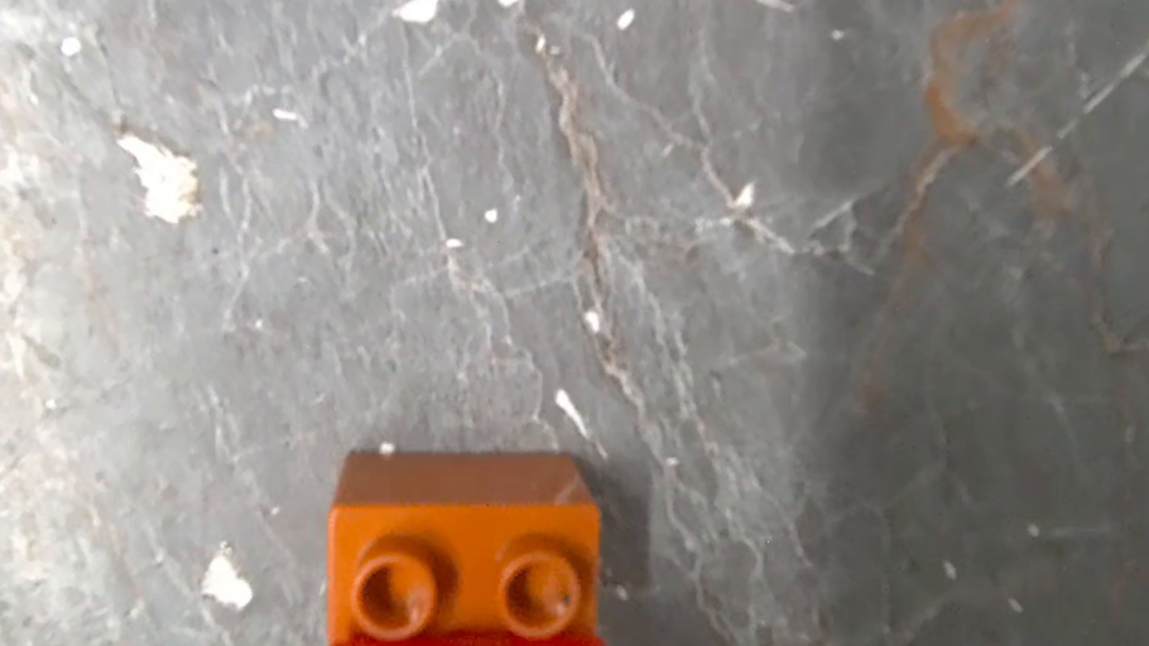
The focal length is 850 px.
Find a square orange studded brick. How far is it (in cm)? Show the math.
Position in the image: (458, 536)
Edge pixels: (330, 546), (598, 549)
Apparent size = √((598 - 330)² + (549 - 546)²) = 268 px
True size ≈ 3.0 cm
Depth = focal length · true size / apparent size = 850 · 3.0 / 268 = 9.5 cm
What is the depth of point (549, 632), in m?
0.092
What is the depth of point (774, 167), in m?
0.114
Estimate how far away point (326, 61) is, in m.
0.109
